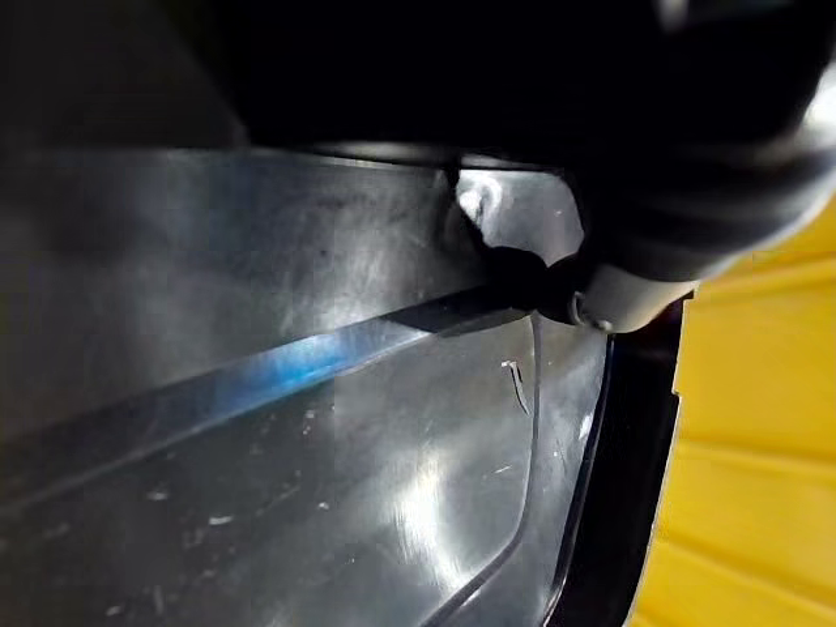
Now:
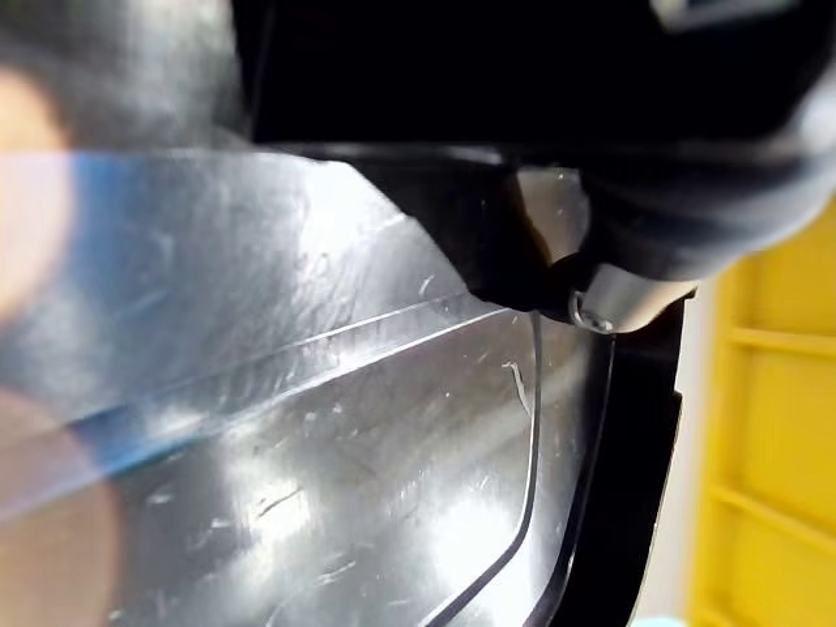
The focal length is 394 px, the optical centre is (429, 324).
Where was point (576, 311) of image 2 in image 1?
on the gripper
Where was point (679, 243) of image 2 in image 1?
on the gripper
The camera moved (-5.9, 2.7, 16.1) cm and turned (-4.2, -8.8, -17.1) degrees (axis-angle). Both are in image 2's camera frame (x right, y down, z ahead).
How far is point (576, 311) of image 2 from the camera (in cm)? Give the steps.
Same point in image 1: it moves with the camera, so can't triangulate
Estimated depth ≈ 9.7 cm
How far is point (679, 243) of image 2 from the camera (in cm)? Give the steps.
Same point in image 1: it moves with the camera, so can't triangulate
Estimated depth ≈ 6.2 cm
